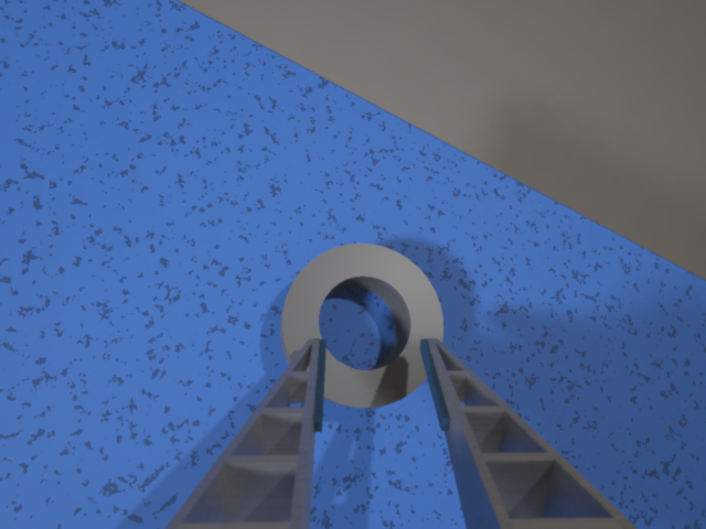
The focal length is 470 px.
Q: in the end effector's frame, how should the end effector translate to align with the roll of tape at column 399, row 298 in centimeters? Answer in JSON. Use signs: + is right and up. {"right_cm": 1, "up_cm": 0}
To aim straight at the surface at column 539, row 213, how far up or down in the end effector's frame should the gripper travel in centimeters? Answer in JSON. Positive means up. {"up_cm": 2}
How far should the end effector advance along its axis to be level with the surface at column 293, row 95 in centimeters? Answer in JSON. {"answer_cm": 9}
distance left right from fingers to the surface at column 539, row 213 in centimeters? Answer in JSON. Count right as positive. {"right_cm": 8}
How much further along its pointing direction must the tool tip go to reach the level of the surface at column 77, row 75 in centimeters? Answer in JSON. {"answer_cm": 8}
Does pointing the jaws straight at the surface at column 293, row 95 require an upward or a downward shift in the gripper camera image? Answer in JSON. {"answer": "up"}
